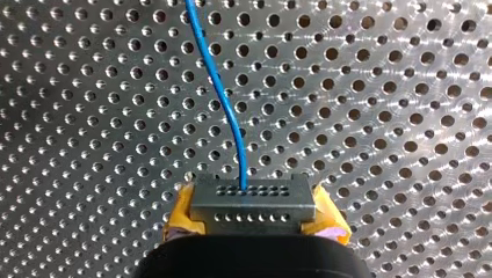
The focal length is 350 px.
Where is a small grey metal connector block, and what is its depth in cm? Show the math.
Pixel: (267, 210)
Opposite edges: (192, 203), (313, 203)
Span in the image = 313 - 192 = 121 px
Physical span ≈ 4.1 cm
Distance from the camera = focal length × physical span / span in the image = 350 × 4.1 / 121 = 11.9 cm
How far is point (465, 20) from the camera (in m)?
0.215
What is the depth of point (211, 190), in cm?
12.4
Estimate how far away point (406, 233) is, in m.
0.269
